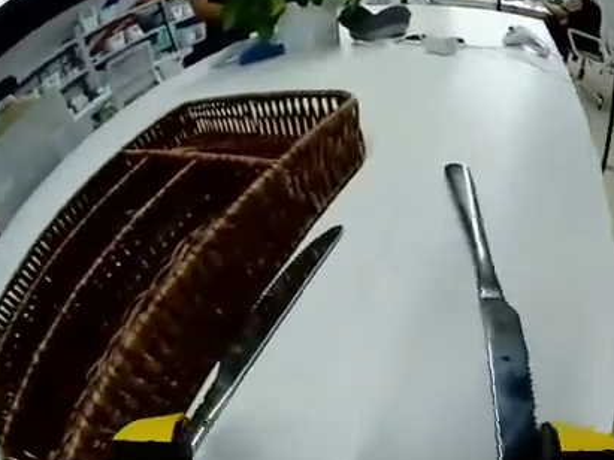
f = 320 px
pixel (354, 359) z distance from camera	133 millimetres
pixel (156, 297) ↔ pixel (185, 232) distance	105 millimetres
deeper of pixel (185, 232) and pixel (511, 239)	Pixel (185, 232)
